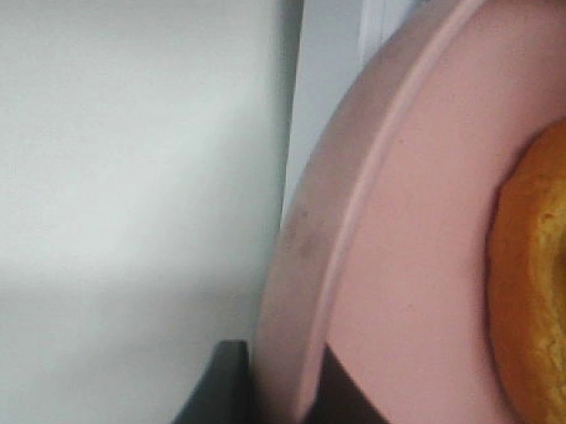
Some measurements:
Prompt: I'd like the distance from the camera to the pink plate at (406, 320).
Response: Around 0.146m.

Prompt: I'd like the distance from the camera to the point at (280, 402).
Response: Around 0.093m.

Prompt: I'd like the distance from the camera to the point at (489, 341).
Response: Around 0.165m.

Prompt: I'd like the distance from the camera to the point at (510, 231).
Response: Around 0.156m.

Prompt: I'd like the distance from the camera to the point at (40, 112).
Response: Around 0.173m.

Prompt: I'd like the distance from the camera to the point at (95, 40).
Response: Around 0.181m.

